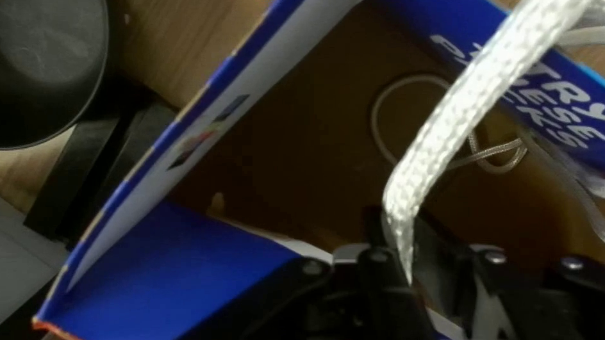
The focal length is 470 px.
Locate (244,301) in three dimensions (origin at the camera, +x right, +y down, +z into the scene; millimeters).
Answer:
(-13, 30, 107)

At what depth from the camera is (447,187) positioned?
1.220ft

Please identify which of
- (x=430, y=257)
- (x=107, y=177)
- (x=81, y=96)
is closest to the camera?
(x=430, y=257)

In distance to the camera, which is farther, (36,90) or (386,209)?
(36,90)

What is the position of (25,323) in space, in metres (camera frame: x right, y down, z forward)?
(-0.188, 0.104, 0.325)

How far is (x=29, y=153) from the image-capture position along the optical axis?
39.2 centimetres

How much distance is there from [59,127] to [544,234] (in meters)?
0.371

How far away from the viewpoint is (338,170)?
37.6 cm

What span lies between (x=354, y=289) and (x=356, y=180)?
258mm

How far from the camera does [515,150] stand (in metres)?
0.361

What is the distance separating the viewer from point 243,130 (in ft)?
1.223

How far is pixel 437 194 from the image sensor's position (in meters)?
0.374

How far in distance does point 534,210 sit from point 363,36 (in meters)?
0.194

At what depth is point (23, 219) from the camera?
15.66 inches

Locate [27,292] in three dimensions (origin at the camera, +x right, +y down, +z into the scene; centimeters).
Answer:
(-19.8, 8.9, 34.5)

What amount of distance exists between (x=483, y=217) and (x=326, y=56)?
0.179 metres

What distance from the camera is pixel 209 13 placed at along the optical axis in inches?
13.81

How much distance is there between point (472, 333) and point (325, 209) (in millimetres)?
274

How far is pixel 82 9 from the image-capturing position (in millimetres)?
349

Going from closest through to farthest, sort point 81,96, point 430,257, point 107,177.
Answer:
point 430,257 < point 81,96 < point 107,177

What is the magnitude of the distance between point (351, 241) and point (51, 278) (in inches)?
9.35

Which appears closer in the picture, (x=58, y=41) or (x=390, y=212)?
(x=390, y=212)
